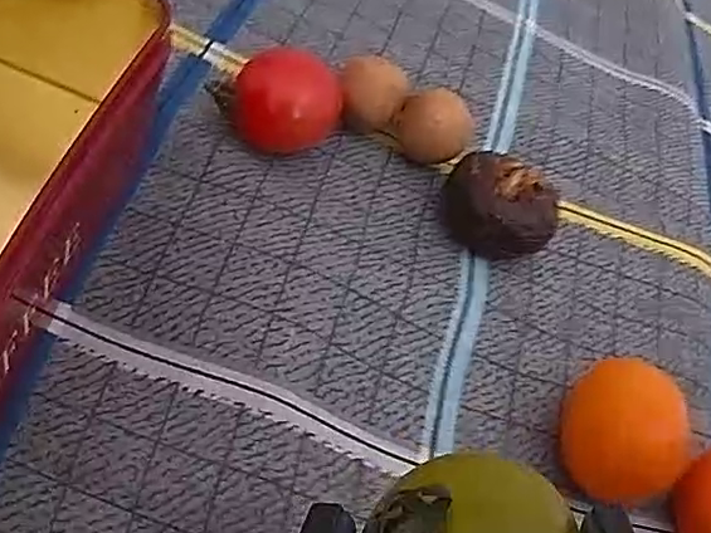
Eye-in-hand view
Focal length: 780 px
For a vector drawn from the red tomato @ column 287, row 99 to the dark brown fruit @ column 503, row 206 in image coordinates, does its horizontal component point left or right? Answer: Right
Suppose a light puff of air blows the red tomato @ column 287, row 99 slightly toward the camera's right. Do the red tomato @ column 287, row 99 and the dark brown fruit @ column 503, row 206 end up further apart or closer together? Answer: Closer together
